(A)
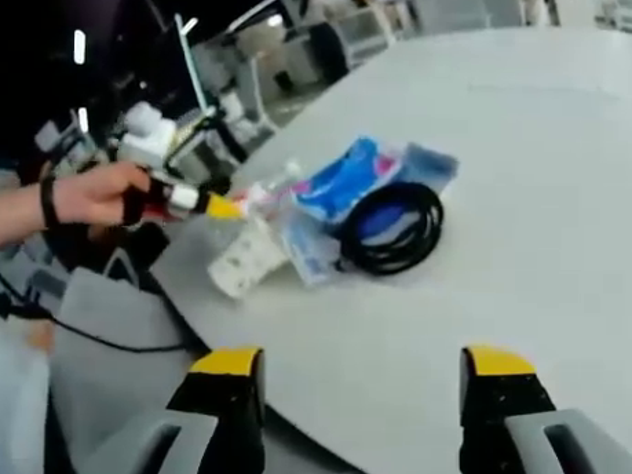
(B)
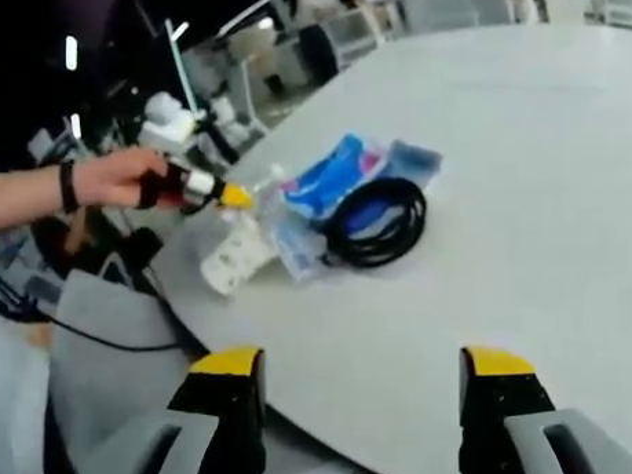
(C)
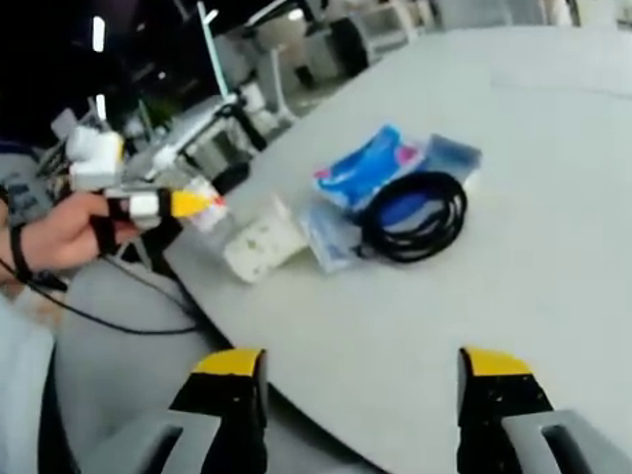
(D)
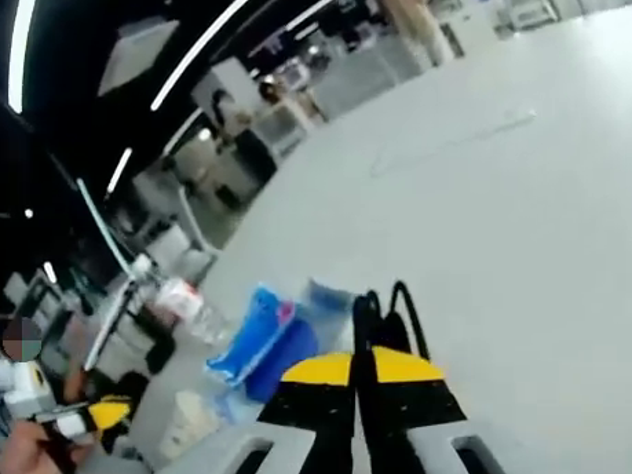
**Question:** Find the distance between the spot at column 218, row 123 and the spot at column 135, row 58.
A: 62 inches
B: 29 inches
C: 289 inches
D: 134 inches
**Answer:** A

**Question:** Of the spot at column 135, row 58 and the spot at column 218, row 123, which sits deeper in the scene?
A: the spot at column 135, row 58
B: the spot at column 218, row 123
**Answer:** B

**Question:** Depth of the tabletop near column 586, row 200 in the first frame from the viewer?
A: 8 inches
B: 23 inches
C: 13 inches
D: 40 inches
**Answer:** A

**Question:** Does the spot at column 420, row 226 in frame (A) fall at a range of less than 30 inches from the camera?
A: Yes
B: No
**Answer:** A

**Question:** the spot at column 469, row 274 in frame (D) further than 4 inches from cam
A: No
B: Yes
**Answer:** B

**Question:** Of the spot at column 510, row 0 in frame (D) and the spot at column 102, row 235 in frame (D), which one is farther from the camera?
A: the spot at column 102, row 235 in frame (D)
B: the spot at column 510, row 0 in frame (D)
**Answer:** B

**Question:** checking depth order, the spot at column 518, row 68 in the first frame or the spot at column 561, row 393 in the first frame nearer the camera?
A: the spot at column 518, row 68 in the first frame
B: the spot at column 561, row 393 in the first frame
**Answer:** B

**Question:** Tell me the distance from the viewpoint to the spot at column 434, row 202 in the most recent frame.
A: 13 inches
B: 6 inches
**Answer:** A

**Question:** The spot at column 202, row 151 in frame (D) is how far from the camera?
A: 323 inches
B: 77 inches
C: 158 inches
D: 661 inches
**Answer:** C

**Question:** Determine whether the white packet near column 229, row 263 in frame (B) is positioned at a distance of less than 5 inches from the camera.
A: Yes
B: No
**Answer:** B

